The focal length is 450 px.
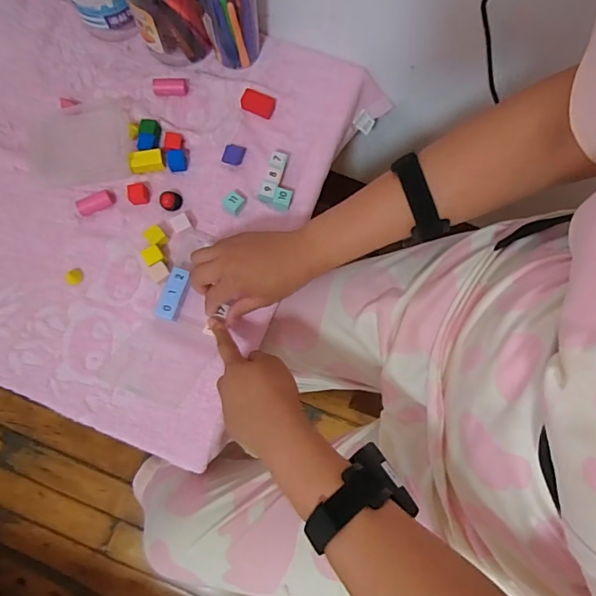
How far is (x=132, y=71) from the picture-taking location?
0.635 meters

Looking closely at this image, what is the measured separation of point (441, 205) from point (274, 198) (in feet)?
0.748

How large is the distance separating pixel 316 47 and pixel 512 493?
591mm

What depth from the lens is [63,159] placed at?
594mm

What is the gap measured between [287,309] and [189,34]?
0.402 meters

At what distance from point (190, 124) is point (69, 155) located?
0.533 ft

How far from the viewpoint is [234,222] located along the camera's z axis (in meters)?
0.579

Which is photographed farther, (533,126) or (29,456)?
(29,456)

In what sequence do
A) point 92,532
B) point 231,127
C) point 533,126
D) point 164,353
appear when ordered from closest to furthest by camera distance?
point 533,126 < point 164,353 < point 231,127 < point 92,532

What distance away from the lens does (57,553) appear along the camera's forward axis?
100.7cm

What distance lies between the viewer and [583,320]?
266mm

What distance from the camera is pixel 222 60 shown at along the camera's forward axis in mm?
634

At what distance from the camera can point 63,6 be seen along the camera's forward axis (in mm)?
652

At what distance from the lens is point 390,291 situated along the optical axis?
504 mm

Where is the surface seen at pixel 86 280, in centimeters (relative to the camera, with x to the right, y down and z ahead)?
(-26.7, -2.2, 56.7)

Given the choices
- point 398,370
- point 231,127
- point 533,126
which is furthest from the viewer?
point 231,127

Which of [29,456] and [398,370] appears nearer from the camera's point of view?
[398,370]

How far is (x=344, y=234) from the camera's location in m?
0.445

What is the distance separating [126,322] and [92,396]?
3.79 inches

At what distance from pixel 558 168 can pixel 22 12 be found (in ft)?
2.481

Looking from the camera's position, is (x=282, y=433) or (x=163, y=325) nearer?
(x=282, y=433)

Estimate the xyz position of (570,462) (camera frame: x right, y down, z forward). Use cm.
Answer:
(14.8, 8.9, 24.3)

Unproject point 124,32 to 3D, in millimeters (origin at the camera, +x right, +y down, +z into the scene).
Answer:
(-250, -382, 647)
